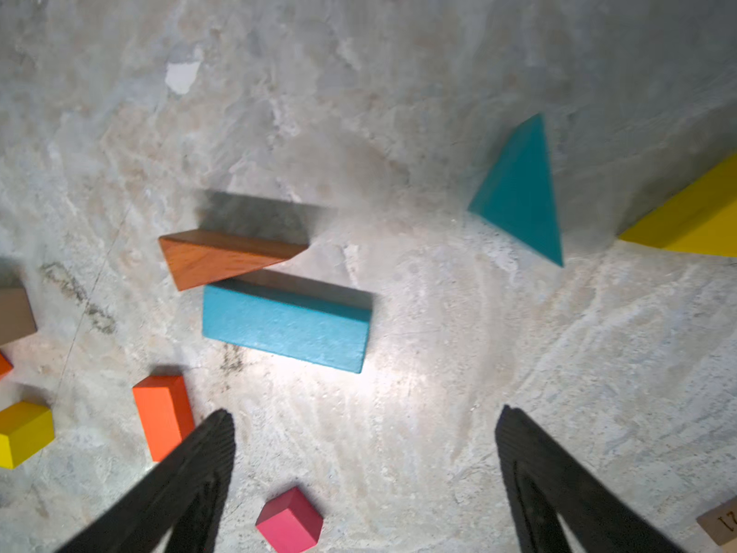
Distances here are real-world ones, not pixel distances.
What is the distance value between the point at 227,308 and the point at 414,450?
13.1 cm

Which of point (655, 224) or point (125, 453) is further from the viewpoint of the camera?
point (125, 453)

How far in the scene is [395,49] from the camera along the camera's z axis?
0.144m

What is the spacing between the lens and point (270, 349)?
16.6 cm

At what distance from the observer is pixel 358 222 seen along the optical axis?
16.1 centimetres

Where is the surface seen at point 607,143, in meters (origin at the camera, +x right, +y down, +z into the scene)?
(0.110, -0.057, 0.145)

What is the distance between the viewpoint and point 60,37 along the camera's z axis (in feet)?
0.503

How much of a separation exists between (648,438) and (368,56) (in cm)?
23.6

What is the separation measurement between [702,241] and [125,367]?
297mm

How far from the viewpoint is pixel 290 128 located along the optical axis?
15.4 centimetres

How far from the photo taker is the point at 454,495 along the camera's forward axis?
7.43 inches

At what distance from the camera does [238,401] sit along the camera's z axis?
188 millimetres

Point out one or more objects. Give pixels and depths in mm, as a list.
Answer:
- wedge (222,257): 145 mm

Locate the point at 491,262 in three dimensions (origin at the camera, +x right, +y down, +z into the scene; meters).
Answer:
(0.062, -0.007, 0.159)

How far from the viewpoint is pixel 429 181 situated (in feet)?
0.504

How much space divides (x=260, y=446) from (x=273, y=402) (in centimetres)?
3.1

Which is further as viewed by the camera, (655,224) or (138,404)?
(138,404)

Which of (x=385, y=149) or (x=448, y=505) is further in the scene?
(x=448, y=505)
